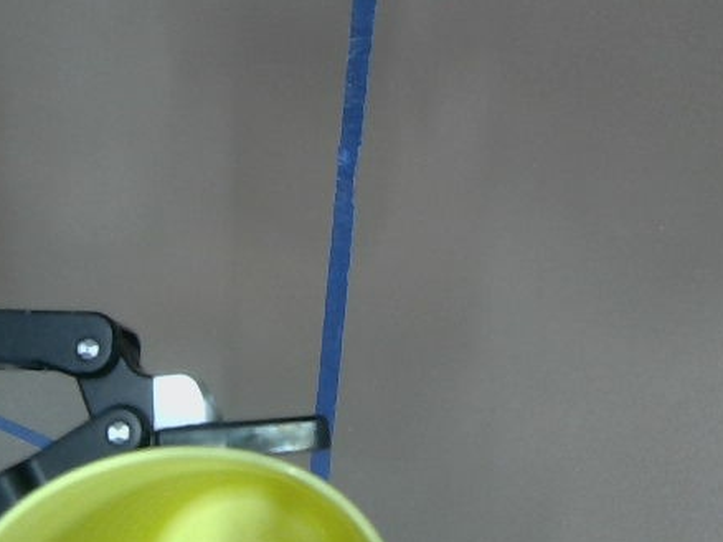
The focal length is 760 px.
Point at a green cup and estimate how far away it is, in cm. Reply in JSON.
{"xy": [165, 516], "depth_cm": 17.0}
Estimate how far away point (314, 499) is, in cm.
16.3
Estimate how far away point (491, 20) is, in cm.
27.9
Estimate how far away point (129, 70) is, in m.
0.356
